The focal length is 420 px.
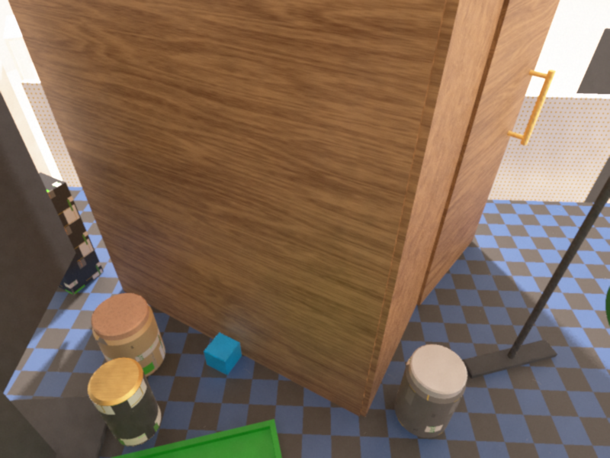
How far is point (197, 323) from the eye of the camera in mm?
716

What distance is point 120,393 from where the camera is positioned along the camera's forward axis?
1.684 ft

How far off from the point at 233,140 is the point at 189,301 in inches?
13.88

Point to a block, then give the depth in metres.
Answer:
(223, 353), 0.651 metres

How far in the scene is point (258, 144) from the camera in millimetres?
412

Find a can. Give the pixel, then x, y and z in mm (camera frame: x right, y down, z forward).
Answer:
(125, 401), at (-220, 210, 512)

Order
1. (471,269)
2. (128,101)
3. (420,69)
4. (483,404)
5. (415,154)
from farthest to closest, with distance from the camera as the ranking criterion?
(471,269) → (483,404) → (128,101) → (415,154) → (420,69)

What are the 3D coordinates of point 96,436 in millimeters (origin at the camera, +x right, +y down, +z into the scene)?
(-291, 288, 583)

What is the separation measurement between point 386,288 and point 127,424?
38.1cm

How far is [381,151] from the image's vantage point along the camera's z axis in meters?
0.348

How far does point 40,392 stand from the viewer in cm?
64.1

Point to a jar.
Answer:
[128, 331]

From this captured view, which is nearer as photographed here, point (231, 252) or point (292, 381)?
point (231, 252)

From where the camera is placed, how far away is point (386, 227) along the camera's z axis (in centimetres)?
39.1

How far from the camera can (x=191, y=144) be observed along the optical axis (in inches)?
18.18

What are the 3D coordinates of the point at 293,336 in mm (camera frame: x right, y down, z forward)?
(-15, 149, 583)

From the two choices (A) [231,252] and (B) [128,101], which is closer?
(B) [128,101]

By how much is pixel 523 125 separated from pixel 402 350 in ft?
2.202

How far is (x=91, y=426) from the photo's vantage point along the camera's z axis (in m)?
0.593

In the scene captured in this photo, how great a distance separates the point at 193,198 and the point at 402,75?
12.06 inches
